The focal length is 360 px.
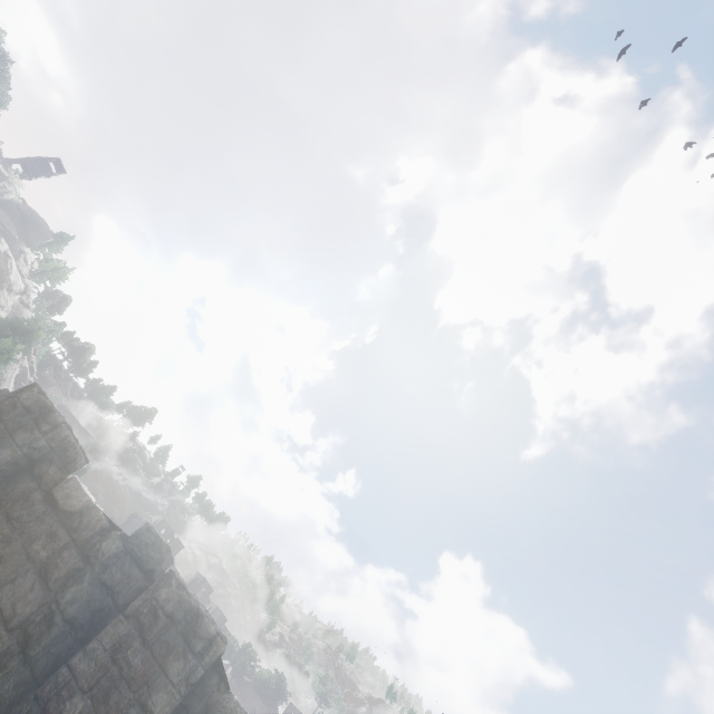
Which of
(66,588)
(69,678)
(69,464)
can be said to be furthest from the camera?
(69,464)

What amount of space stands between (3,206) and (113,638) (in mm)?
85346

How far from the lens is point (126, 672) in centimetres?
434

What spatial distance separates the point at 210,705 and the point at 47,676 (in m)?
2.02

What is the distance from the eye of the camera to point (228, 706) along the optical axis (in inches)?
182

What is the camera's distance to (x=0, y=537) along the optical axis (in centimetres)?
518

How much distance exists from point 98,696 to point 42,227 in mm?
87574

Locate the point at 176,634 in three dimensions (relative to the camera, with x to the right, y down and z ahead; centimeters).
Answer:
(-237, 364, 469)

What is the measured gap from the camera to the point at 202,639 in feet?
15.5

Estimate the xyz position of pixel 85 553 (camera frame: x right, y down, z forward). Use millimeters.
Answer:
(-4037, 2926, 5305)

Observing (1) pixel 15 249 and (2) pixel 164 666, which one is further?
(1) pixel 15 249

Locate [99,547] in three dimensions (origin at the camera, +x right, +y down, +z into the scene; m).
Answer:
(-3.89, 2.88, 5.41)

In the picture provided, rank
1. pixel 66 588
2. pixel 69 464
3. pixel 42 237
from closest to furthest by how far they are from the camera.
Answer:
pixel 66 588, pixel 69 464, pixel 42 237

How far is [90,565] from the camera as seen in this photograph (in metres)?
5.23

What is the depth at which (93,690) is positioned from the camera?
4.17m

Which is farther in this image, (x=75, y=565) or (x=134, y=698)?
(x=75, y=565)

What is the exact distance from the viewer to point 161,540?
5.62 m

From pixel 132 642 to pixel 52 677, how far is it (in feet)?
2.59

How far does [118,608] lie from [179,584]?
882mm

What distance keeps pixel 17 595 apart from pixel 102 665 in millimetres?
1663

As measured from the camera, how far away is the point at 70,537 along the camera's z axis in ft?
17.7

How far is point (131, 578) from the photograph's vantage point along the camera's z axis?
5.25 meters

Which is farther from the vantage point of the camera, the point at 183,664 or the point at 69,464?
the point at 69,464
